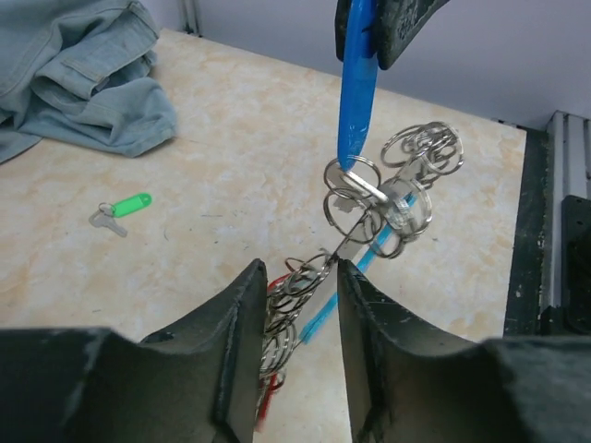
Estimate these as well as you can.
### Please compare the spot at (314, 414) and the spot at (565, 77) and say which is nearer to the camera.
The spot at (314, 414).

### what is distance of the spot at (112, 221) to the camera
41 cm.

### Which object has the greater depth, the spot at (342, 116) or the spot at (217, 162)?
The spot at (217, 162).

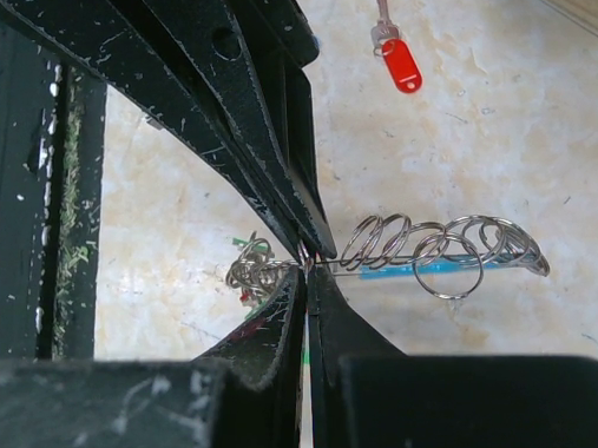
### Please compare the spot at (584, 310) and the spot at (310, 12) and say which is nearer to the camera.
The spot at (584, 310).

### what is distance of the spot at (149, 264) to the camera
36 cm.

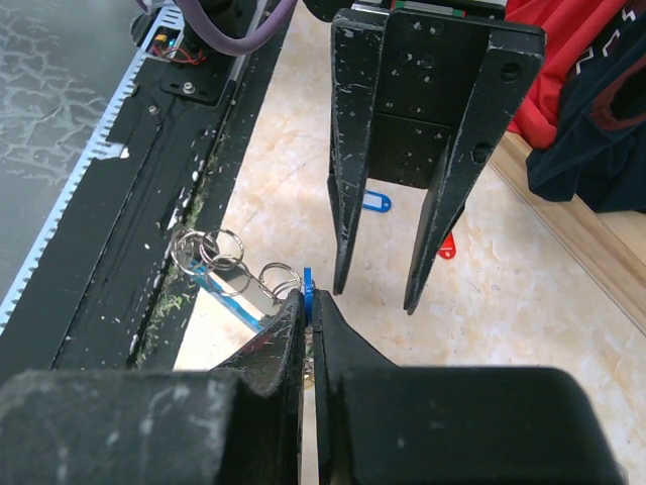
### what is distance of the spot at (524, 193) to the camera
48 cm.

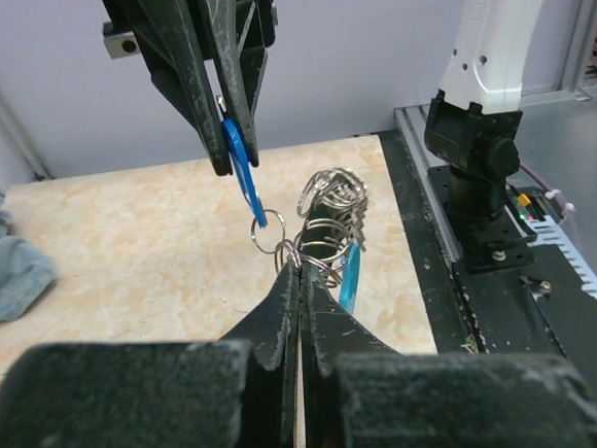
### what is distance of the spot at (235, 280) to the camera
48 cm.

